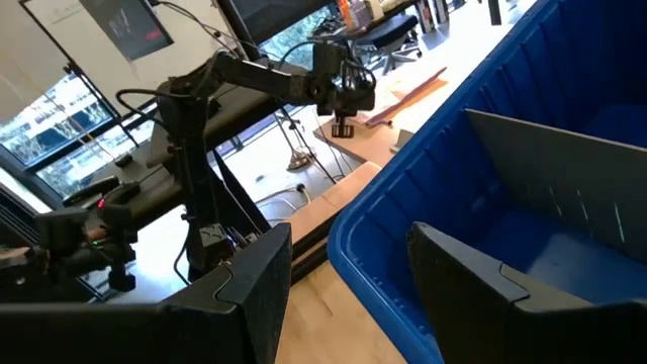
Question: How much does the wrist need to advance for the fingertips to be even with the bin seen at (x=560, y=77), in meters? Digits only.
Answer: 0.321

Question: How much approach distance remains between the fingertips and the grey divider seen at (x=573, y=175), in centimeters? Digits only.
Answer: 19.0

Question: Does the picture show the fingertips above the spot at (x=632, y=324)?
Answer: yes

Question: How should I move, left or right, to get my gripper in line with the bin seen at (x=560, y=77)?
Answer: right

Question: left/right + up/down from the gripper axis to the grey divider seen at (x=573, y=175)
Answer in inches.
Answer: 8.7 to the right / 1.8 down

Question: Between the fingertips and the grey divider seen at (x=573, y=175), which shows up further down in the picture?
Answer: the fingertips

